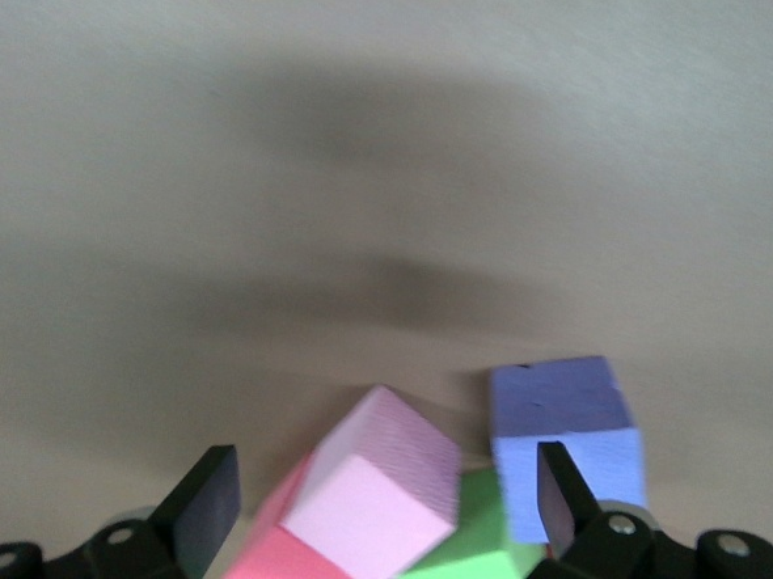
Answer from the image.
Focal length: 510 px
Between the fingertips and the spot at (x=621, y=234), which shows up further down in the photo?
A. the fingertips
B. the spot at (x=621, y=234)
A
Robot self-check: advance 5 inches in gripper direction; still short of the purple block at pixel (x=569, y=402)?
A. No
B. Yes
A
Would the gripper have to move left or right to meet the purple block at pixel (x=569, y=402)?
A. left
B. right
B
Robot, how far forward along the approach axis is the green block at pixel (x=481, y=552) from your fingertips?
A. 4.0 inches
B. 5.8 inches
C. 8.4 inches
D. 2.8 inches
D
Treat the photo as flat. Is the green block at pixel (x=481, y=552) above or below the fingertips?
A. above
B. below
B
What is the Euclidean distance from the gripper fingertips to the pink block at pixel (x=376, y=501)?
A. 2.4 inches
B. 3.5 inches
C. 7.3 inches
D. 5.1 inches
B
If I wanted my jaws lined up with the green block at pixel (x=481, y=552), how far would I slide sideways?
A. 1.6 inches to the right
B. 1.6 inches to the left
A
